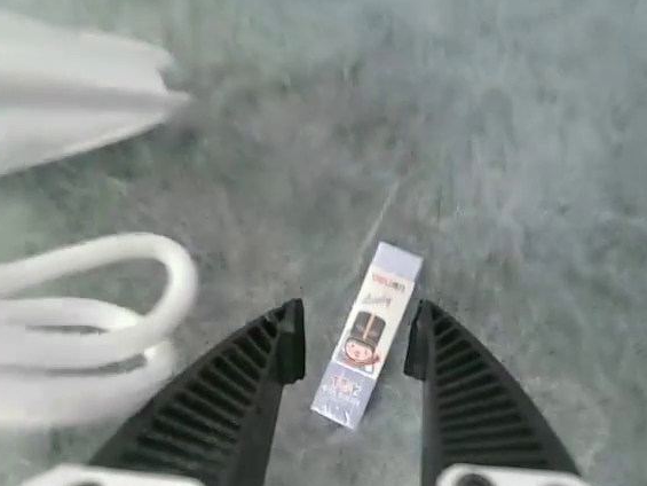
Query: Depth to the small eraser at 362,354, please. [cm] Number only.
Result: 17.2
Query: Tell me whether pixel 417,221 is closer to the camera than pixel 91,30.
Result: Yes.
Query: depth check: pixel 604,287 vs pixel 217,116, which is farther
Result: pixel 217,116
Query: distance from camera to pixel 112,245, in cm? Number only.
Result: 20.2
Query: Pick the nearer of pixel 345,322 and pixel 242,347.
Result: pixel 242,347
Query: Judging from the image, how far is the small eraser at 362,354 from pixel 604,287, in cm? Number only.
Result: 8.9
